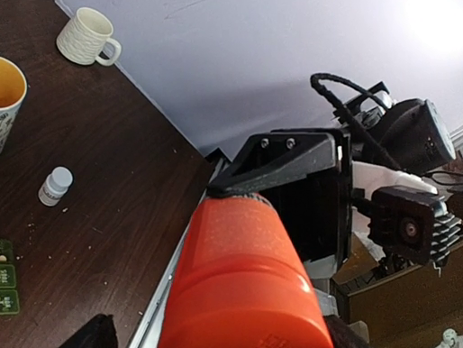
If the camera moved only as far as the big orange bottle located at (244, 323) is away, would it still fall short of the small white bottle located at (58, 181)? Yes.
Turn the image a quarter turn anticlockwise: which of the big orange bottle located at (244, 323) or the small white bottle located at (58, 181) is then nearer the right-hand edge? The big orange bottle.
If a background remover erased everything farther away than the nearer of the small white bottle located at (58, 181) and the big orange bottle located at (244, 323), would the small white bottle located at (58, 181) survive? No.
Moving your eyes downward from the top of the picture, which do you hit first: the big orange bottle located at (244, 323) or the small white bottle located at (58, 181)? The small white bottle.
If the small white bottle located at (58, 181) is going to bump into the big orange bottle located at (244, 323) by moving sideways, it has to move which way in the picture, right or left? Right.
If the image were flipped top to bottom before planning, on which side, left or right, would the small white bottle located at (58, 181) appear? Left.
